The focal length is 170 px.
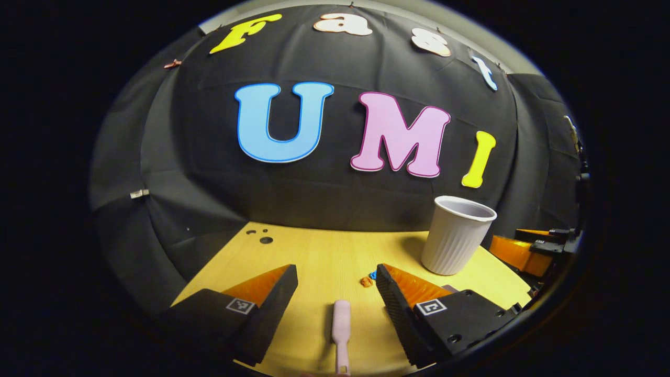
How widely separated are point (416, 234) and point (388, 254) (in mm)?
253

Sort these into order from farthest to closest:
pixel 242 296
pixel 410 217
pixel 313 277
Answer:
pixel 410 217
pixel 313 277
pixel 242 296

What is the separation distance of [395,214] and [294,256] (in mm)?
435

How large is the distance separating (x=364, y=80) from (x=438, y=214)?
53.6cm

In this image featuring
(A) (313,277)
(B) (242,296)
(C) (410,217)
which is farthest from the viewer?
(C) (410,217)

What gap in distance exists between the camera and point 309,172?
56.2 cm

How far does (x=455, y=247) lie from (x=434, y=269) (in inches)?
4.65

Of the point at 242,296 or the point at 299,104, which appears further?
the point at 299,104

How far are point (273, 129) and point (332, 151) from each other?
0.695ft

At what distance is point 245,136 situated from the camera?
47.9 cm

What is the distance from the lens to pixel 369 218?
2.159ft

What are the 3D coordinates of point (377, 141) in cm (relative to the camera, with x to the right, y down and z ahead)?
(14.0, -18.4, 51.0)

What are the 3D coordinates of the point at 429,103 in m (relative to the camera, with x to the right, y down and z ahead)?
(0.336, -0.351, 0.446)

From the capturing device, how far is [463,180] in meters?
0.578

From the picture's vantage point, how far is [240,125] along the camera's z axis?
18.10 inches

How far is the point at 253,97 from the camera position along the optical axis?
42.1 centimetres

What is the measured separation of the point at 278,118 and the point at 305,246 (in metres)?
0.511

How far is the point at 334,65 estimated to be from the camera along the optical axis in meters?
0.393

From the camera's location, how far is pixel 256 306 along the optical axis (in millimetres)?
69

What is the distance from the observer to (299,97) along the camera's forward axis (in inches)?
17.34

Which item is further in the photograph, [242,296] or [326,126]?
[326,126]

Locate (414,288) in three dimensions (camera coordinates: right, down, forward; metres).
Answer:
(0.059, 0.082, 0.094)
